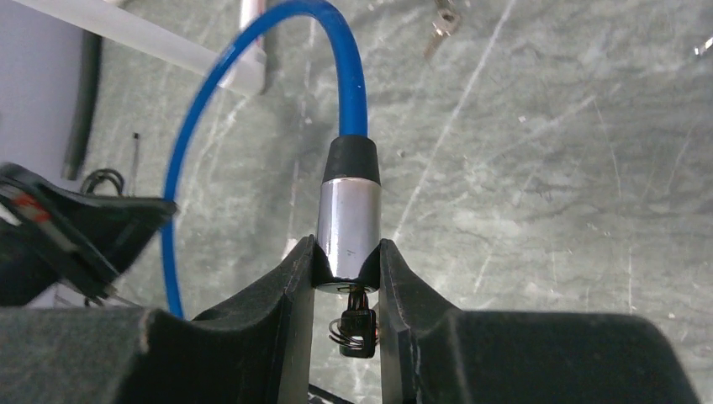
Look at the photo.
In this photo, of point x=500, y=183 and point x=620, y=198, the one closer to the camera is point x=620, y=198.
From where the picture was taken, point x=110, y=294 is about 26.7 centimetres away.
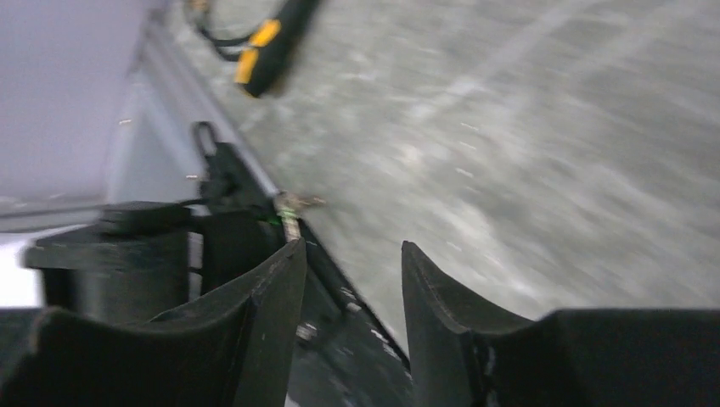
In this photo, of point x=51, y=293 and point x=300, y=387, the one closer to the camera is point x=51, y=293.
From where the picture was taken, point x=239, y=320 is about 7.4 centimetres away.
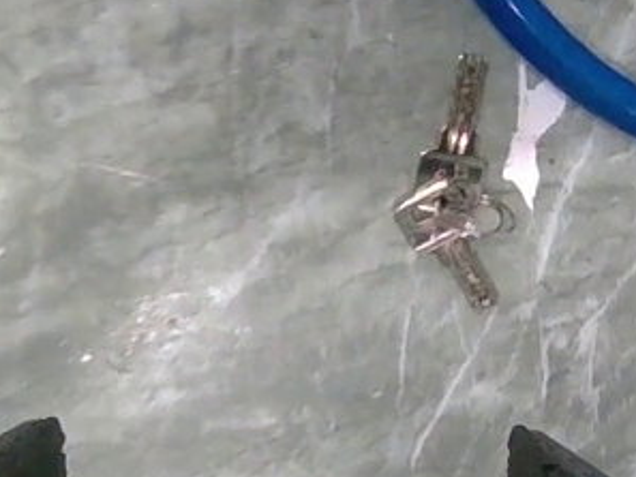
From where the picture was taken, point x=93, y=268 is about 24.1 centimetres away.
